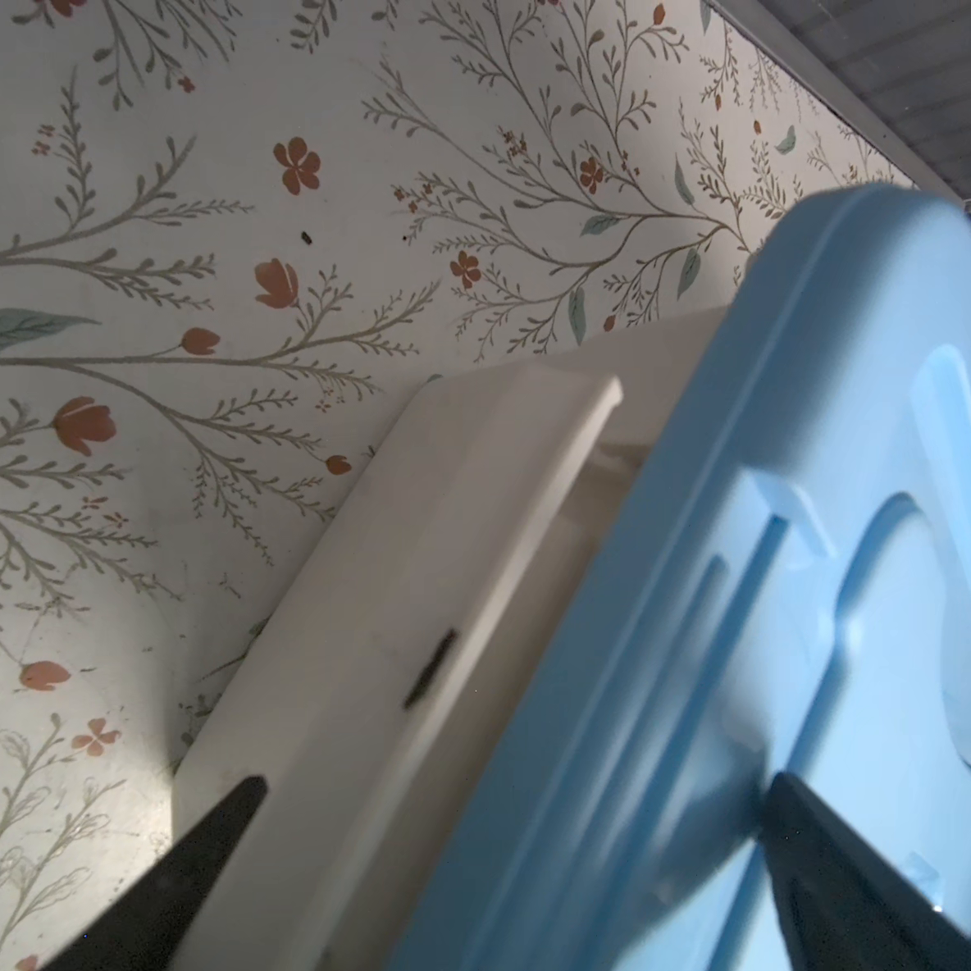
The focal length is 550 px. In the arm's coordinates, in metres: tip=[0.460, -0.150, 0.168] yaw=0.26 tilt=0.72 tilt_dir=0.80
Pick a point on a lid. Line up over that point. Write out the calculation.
Lid: pixel (802, 623)
Where the gripper would land: (511, 811)
Error right in the image ≈ 0.034 m
Error up in the image ≈ 0.032 m
Image right, in the arm's axes = (cos(yaw), sin(yaw)) = (cos(0.26), sin(0.26)) = (0.966, 0.257)
Image up, in the arm's axes = (-sin(yaw), cos(yaw)) = (-0.257, 0.966)
Move = error right × image right + error up × image up = 0.034 × (0.966, 0.257) + 0.032 × (-0.257, 0.966) = (0.025, 0.040) m
New position = tip + move = (0.460, -0.150) + (0.025, 0.040) = (0.485, -0.110) m
Length of the move = √(0.025² + 0.040²) = 0.047 m
Lined up before the move (within 0.02 m)? 0.047 ≥ 0.02, so no
